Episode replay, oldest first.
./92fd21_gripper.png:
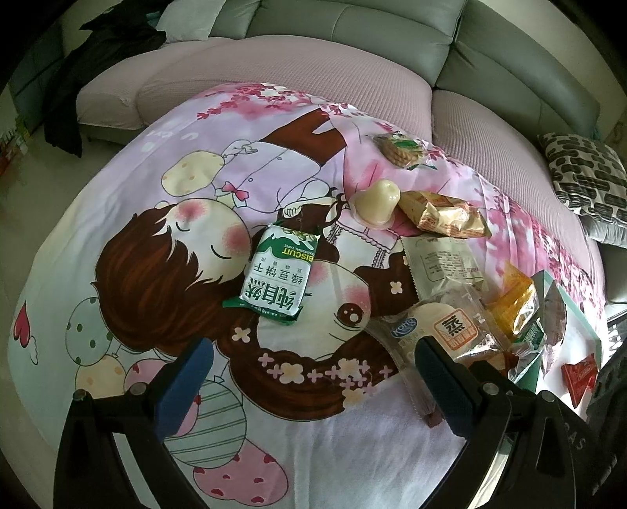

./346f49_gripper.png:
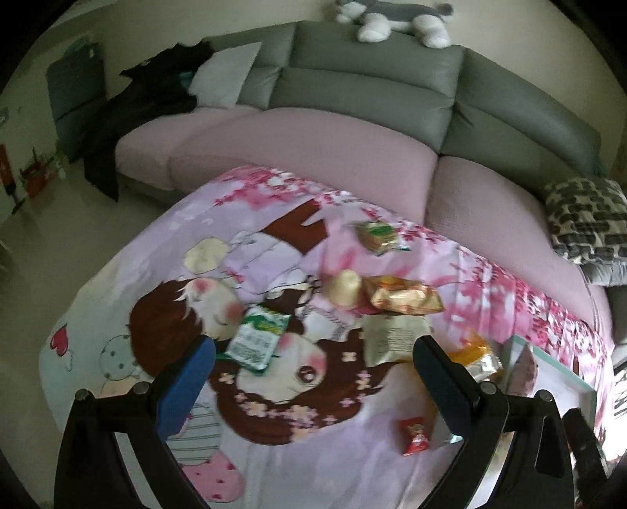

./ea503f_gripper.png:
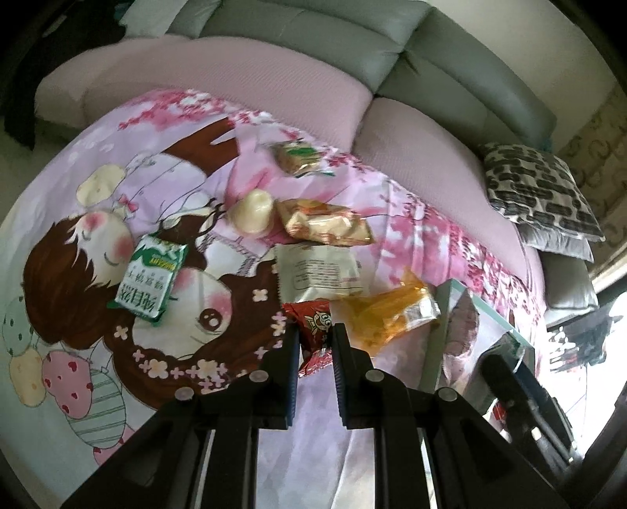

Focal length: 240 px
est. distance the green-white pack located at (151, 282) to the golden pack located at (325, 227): 16 cm.
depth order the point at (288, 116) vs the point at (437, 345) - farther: The point at (288, 116).
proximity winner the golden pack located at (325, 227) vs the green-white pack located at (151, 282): The green-white pack.
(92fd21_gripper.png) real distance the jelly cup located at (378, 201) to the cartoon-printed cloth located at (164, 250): 19 cm.
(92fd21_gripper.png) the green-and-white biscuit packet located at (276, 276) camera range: 16 cm.
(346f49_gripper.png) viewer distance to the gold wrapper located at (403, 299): 25 cm.
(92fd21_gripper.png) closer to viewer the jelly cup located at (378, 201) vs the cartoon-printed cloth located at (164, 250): The cartoon-printed cloth.
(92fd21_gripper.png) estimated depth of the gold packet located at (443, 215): 19 cm.
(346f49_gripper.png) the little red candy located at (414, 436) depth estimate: 18 cm.
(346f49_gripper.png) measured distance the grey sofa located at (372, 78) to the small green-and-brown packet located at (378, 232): 81 cm.
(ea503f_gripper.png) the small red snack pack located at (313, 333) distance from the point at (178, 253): 13 cm.
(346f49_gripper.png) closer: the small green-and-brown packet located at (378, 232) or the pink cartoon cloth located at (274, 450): The pink cartoon cloth.
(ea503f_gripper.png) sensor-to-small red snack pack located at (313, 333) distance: 11 cm.
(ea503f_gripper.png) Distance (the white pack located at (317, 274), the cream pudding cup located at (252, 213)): 8 cm.
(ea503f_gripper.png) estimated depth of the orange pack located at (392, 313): 19 cm.
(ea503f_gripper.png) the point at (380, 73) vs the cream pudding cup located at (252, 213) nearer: The cream pudding cup located at (252, 213).
